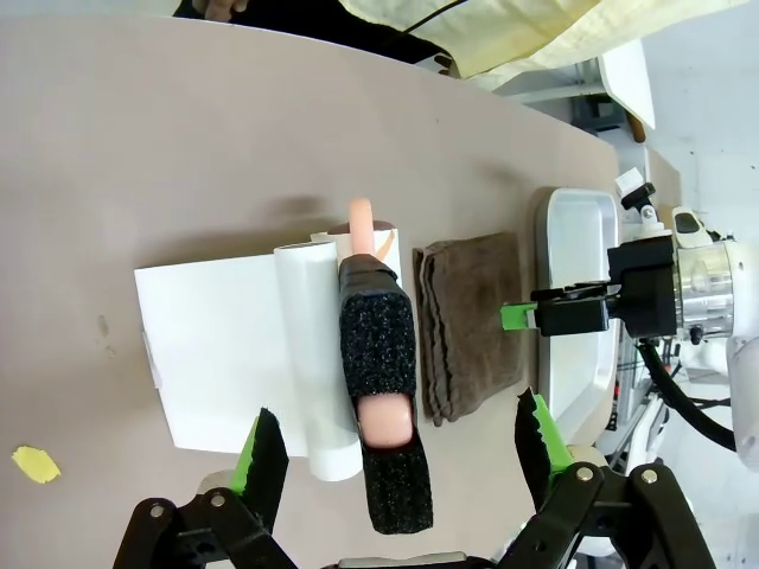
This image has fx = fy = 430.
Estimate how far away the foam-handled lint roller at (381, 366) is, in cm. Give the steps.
Real size ≈ 2.0 cm
Edges: (344, 370), (416, 363)
Apparent size = sqrt((416 - 344)^2 + (370 - 363)^2) = 72 px
Depth = focal length * real size / apparent size = 430 * 2.0 / 72 = 11.9 cm
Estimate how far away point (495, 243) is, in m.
0.419
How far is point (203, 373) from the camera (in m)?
0.202
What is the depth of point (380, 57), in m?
0.302
